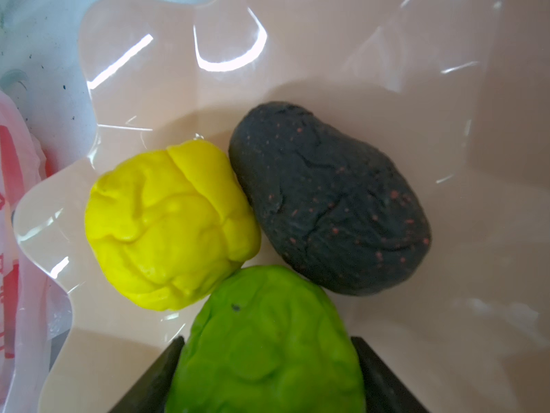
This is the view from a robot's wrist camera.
Ranking the surface at x=174, y=369 and the surface at x=543, y=155 by distance from the camera, which comes out farther?
The surface at x=543, y=155
Out of the surface at x=341, y=205 and the surface at x=65, y=384, which one is the farther away?
The surface at x=65, y=384
More than 3.7 inches between the camera and the surface at x=69, y=226?
Yes
Okay, the surface at x=155, y=201 versus the surface at x=74, y=179: which one's closer to the camera?
The surface at x=155, y=201
